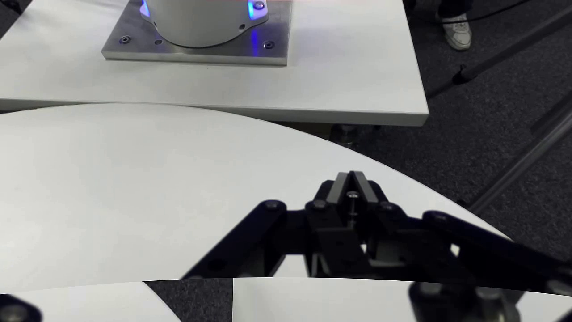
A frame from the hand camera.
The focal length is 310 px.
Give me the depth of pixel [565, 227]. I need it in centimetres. The camera is 101.4 cm from pixel [565, 227].
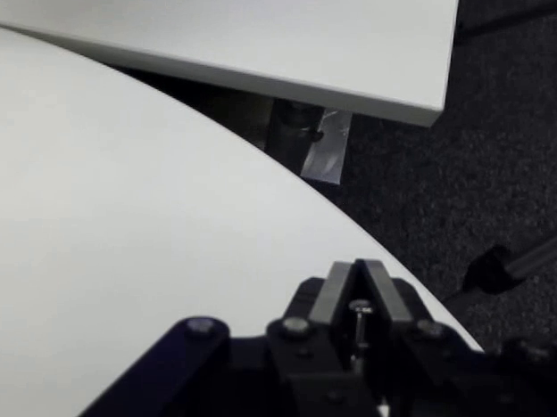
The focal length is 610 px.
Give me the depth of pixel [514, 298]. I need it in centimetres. The camera is 112.6 cm from pixel [514, 298].
